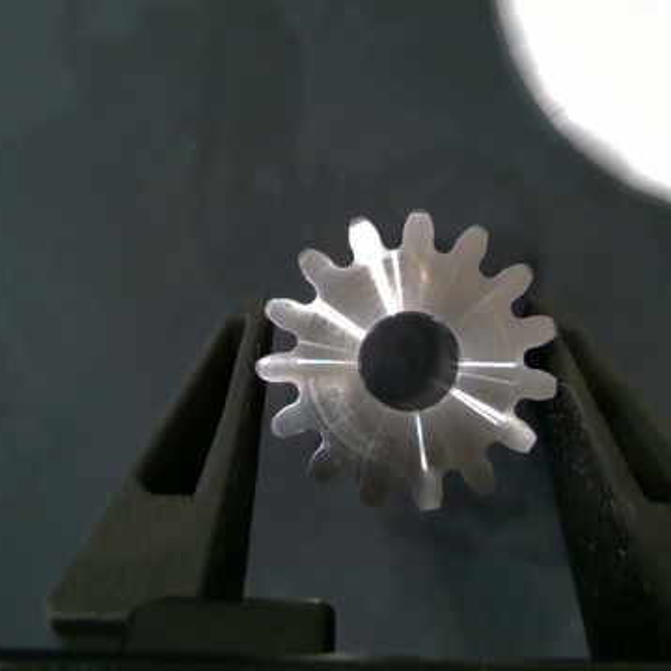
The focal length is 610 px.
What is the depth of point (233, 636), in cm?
6.1
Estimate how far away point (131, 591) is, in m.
0.07
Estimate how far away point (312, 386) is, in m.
0.10
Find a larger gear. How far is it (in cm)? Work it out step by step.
Position in the image: (412, 437)
Opposite edges: (258, 361), (522, 361)
Size in the image = 522 - 258 = 264 px
Real size ≈ 4.2 cm
Distance from the camera = focal length · real size / size in the image = 610 · 4.2 / 264 = 9.7 cm
